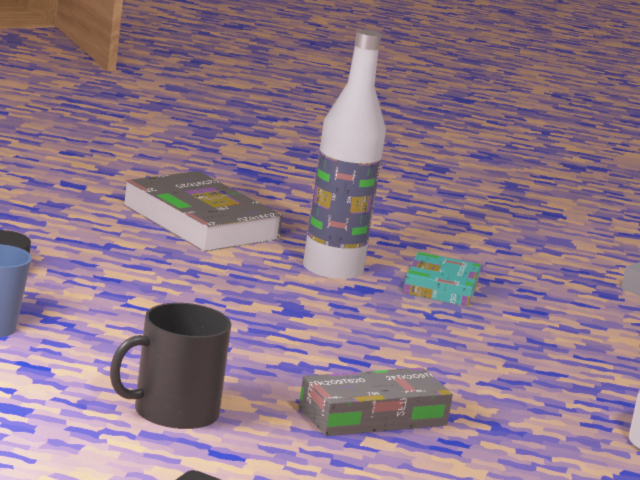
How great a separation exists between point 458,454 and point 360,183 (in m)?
0.475

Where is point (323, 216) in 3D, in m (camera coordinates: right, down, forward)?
(0.004, -0.029, 2.201)

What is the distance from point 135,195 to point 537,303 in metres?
0.535

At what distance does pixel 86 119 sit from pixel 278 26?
804 millimetres

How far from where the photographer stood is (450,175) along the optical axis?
2.683 metres

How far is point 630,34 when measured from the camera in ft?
12.429

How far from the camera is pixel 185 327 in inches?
71.96

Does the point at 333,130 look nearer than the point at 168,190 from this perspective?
Yes

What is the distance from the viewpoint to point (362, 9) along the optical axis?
11.991 feet

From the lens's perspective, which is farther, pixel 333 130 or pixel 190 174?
pixel 190 174

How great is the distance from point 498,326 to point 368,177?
0.780 feet

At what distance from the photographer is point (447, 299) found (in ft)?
7.197

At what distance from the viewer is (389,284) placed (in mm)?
2226

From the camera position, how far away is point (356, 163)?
2.170 m

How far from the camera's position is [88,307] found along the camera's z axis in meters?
2.028

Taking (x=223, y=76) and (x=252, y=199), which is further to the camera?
(x=223, y=76)

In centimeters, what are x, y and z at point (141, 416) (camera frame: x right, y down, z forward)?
(-17.6, 17.4, 178.9)
